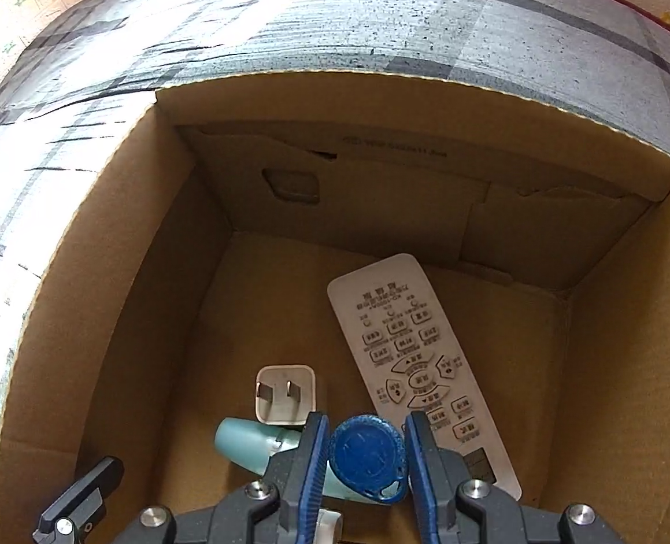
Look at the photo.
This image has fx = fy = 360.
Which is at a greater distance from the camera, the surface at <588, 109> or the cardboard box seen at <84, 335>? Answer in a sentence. Between the surface at <588, 109> and the cardboard box seen at <84, 335>, the more distant from the lens is the surface at <588, 109>.
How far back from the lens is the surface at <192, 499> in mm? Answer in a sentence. The distance from the camera to the surface at <192, 499> comes out to 153mm.
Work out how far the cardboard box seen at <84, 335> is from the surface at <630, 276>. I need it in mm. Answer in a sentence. From the cardboard box seen at <84, 335> to the surface at <630, 276> it is 217mm.
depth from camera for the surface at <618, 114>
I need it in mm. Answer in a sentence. The camera sees the surface at <618, 114> at a depth of 243mm.
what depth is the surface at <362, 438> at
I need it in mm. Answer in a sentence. The distance from the camera to the surface at <362, 438> comes out to 106mm.
